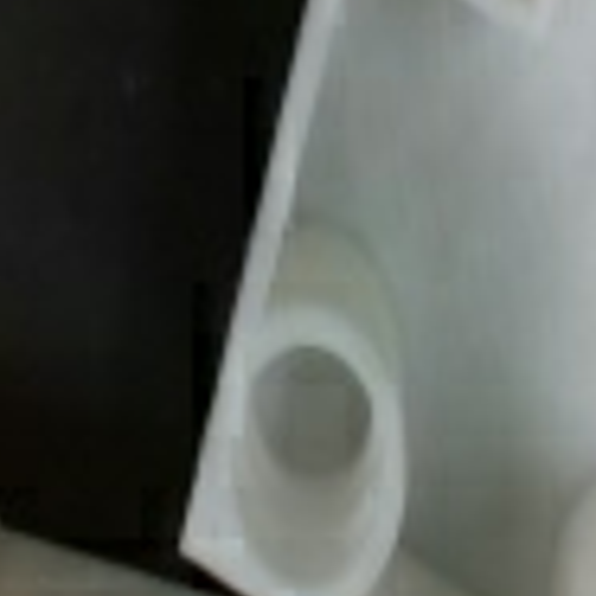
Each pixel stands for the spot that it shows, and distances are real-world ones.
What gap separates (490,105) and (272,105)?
4.1 cm

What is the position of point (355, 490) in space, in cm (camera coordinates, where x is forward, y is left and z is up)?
(18.8, -1.1, -2.0)

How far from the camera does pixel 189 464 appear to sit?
0.20 metres

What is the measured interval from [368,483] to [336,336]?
0.02 metres

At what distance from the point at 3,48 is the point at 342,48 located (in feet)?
0.21

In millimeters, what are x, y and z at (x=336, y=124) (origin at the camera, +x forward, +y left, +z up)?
(189, -7, 18)

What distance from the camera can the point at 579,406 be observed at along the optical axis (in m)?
0.20

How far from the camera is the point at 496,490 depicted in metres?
0.20

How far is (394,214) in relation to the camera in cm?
19.1

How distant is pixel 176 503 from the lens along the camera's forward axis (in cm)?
20.6

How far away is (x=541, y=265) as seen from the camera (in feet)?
0.63

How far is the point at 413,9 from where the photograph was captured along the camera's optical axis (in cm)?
18.4

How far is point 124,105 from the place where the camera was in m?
0.19

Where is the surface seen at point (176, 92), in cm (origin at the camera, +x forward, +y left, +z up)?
(19.0, 2.3, 2.2)

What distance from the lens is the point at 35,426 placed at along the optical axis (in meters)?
0.20

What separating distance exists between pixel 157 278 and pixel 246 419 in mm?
28

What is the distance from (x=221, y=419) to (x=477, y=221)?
55 mm

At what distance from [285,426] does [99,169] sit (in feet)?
0.15
